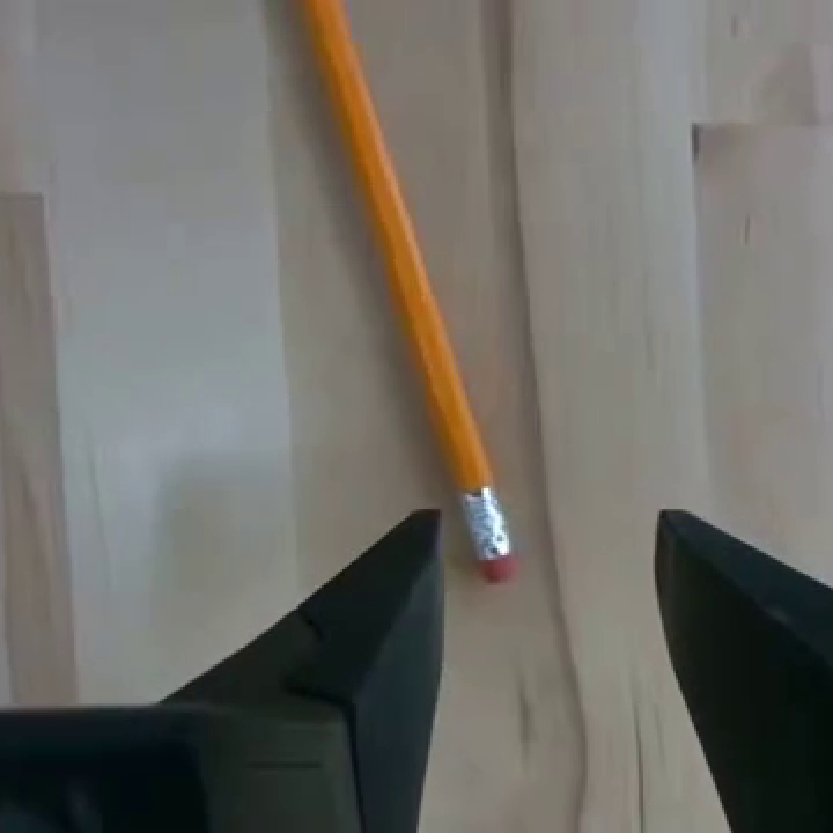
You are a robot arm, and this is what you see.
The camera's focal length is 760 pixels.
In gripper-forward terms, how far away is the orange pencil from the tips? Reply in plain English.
6 cm ahead.
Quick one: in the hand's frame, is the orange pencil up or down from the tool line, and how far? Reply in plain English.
Looks like 2 cm up.
